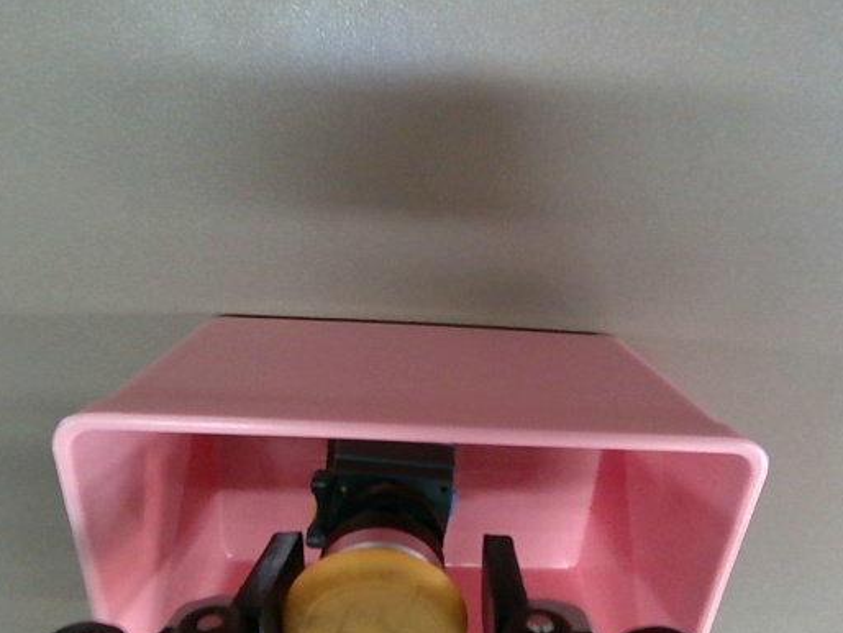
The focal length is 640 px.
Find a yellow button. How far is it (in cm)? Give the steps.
Pixel: (374, 615)
Edges: (284, 622), (466, 622)
Span in pixels = 466 − 284 = 182 px
Physical span ≈ 3.7 cm
Distance from the camera = focal length × physical span / span in pixels = 640 × 3.7 / 182 = 13.0 cm
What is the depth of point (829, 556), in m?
0.239
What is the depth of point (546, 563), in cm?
23.1
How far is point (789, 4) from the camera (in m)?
0.161
